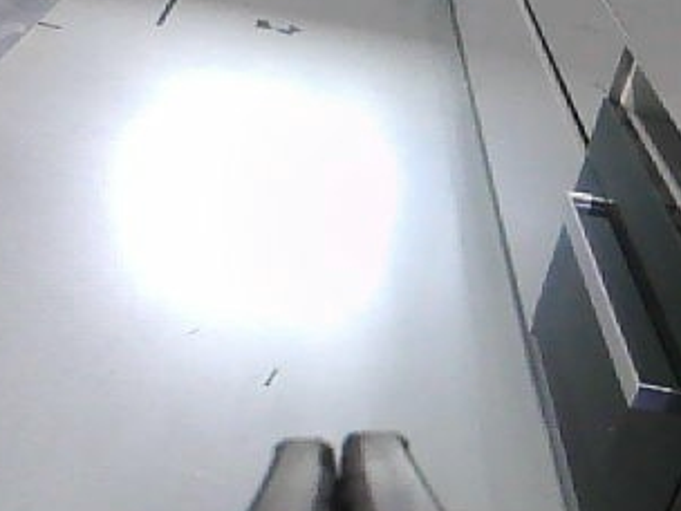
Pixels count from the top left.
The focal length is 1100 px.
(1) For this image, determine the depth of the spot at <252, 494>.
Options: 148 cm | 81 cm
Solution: 148 cm
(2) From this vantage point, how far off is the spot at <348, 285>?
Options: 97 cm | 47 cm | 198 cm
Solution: 198 cm
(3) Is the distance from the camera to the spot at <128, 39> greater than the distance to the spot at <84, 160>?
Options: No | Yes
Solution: Yes
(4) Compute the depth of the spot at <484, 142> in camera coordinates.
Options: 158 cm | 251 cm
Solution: 251 cm
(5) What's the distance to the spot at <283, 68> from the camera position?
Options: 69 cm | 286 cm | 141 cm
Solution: 286 cm
